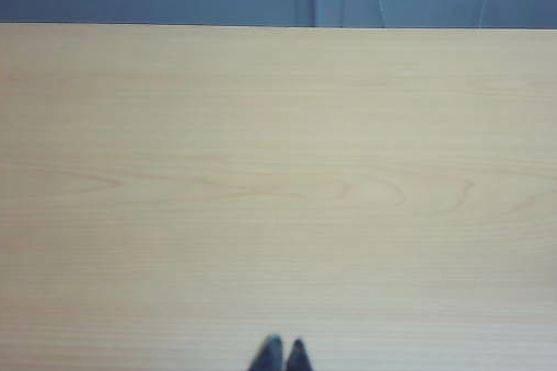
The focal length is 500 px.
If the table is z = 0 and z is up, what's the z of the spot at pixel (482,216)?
~0.000 meters.

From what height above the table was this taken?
~0.225 meters.

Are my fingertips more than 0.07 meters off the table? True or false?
True.

